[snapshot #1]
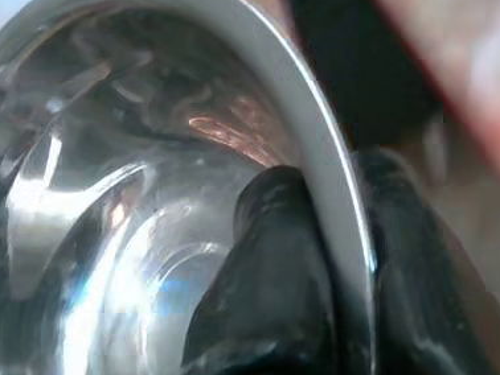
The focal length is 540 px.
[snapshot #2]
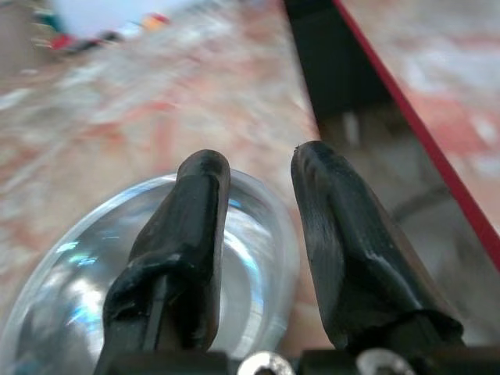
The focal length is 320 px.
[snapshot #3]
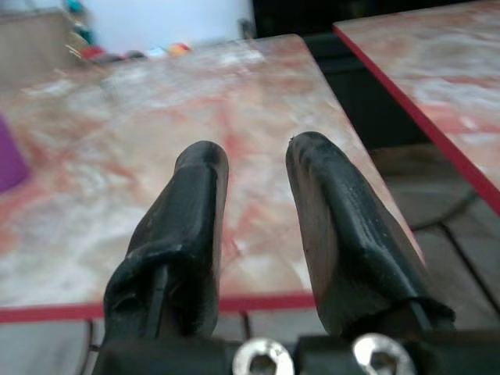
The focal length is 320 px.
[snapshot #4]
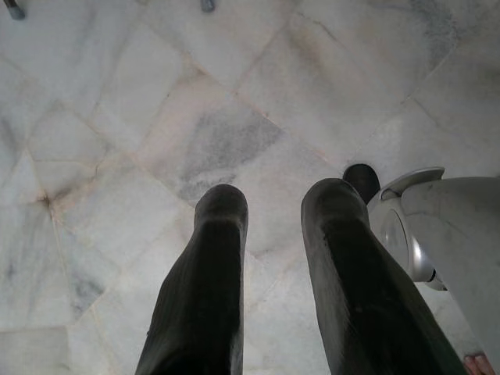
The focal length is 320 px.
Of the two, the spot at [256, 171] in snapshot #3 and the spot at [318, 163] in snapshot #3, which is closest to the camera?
The spot at [318, 163] in snapshot #3
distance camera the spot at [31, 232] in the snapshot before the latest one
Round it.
Approx. 12 in
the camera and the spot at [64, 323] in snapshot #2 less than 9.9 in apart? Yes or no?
Yes
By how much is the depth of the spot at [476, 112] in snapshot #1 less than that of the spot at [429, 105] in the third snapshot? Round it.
4 in
